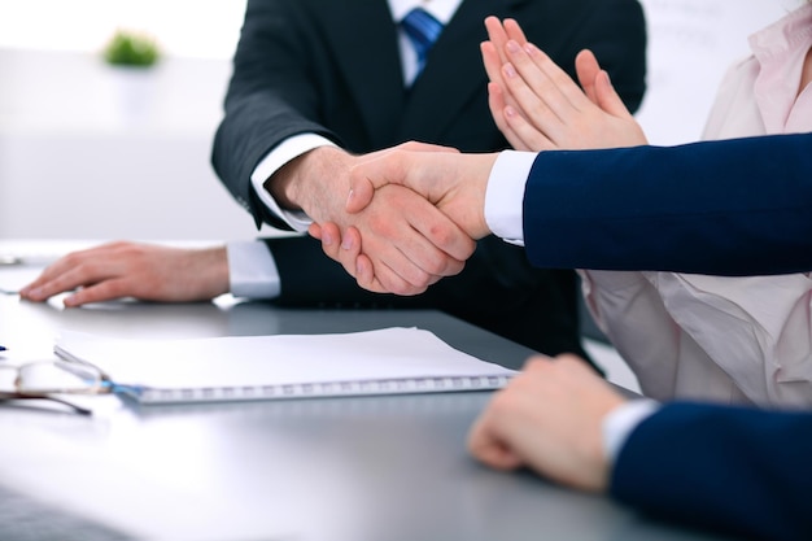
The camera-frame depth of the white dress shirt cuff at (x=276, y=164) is 149.9 cm.
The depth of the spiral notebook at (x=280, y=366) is 116.0 cm.
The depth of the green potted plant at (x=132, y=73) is 335.3 cm.
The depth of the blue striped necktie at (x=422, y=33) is 172.1 cm.
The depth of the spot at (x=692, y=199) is 116.0 cm.
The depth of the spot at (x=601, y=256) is 119.5 cm.
